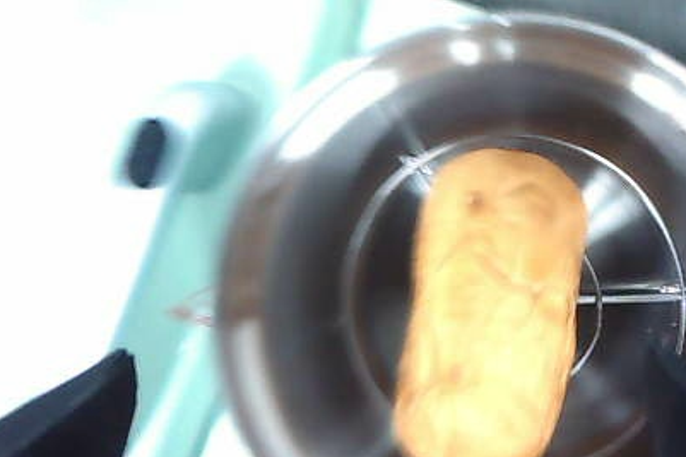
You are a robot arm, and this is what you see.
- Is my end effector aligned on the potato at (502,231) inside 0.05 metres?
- yes
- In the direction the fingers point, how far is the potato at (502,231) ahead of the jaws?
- 3.1 inches
